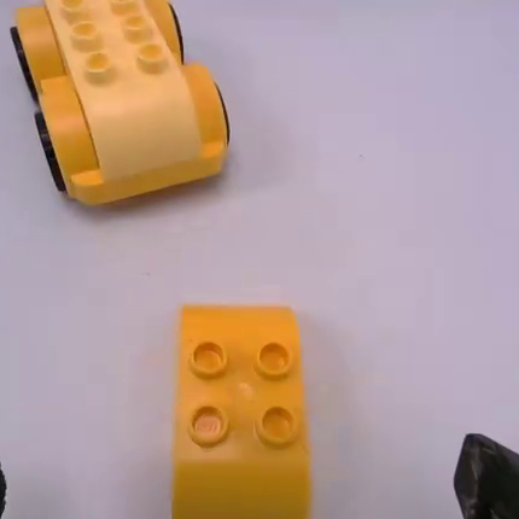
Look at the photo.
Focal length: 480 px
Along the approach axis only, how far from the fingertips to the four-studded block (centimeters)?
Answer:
1.4
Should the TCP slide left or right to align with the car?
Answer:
left
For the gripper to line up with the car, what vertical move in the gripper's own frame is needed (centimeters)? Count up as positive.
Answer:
6.4
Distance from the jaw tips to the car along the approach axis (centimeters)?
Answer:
8.0
